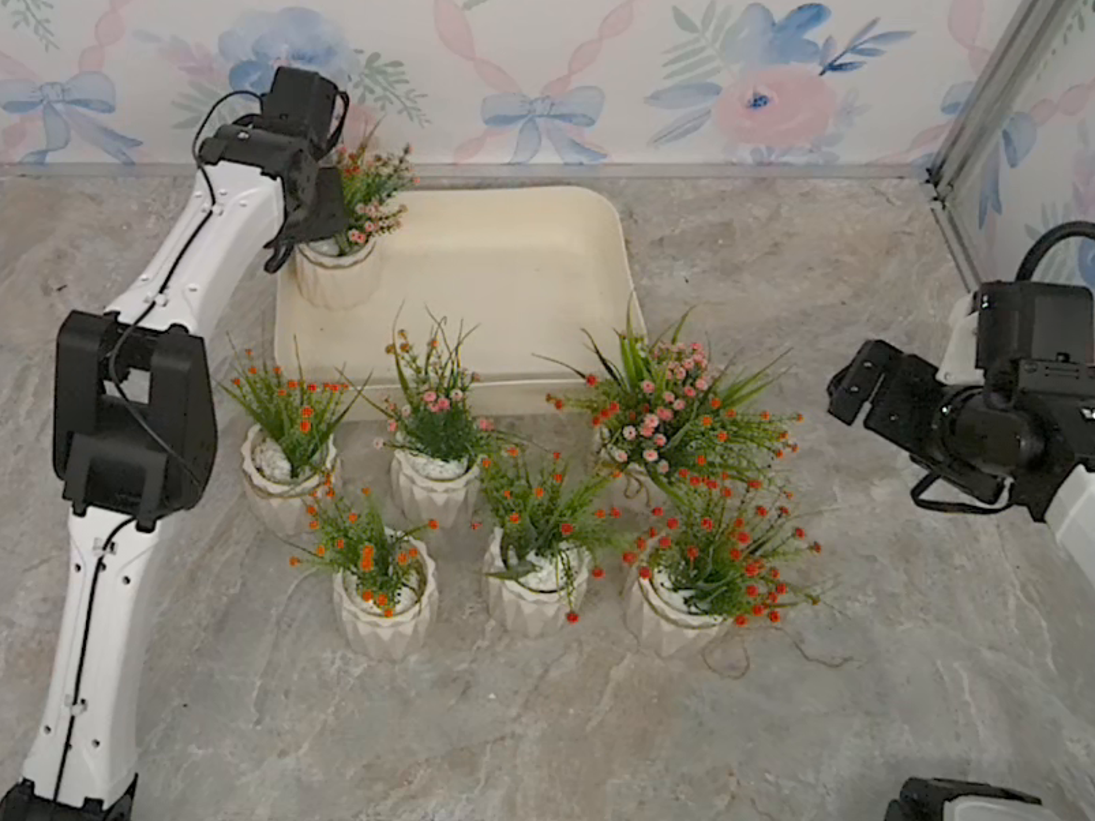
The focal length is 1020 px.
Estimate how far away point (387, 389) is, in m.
0.900
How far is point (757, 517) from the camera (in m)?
0.788
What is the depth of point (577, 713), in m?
0.848
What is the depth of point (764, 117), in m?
1.212
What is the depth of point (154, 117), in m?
1.211
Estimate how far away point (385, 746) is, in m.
0.826
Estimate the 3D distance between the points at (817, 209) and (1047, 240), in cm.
52.4
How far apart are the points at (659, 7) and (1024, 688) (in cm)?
72.3
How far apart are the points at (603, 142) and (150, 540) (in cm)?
79.1
